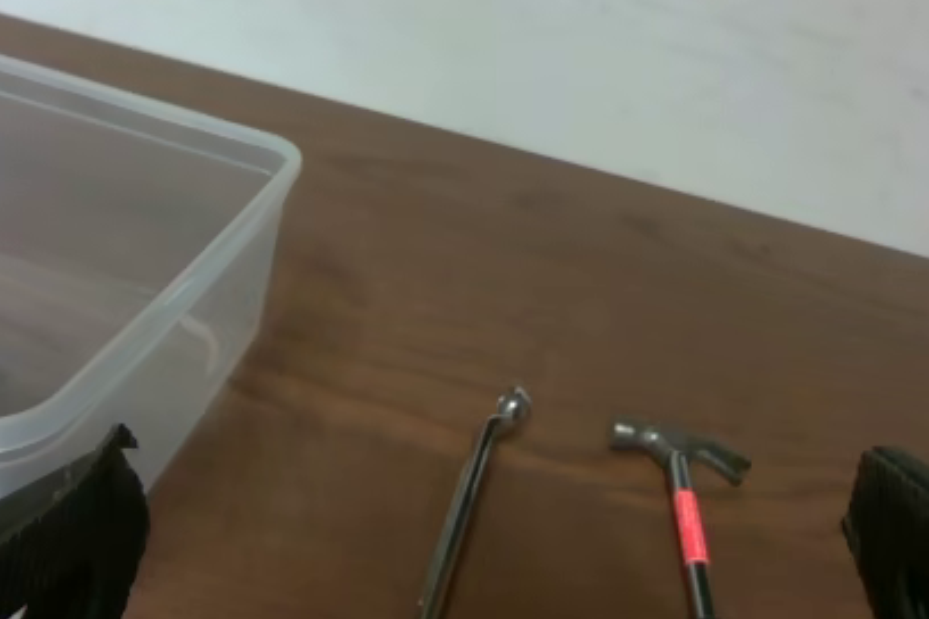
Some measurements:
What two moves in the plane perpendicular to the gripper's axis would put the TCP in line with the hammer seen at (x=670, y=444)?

right 3.4 in / down 6.6 in

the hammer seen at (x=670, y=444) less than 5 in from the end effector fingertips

no

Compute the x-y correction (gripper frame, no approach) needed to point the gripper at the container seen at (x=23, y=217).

left 8.7 in / down 2.5 in

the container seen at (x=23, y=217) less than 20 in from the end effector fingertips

yes

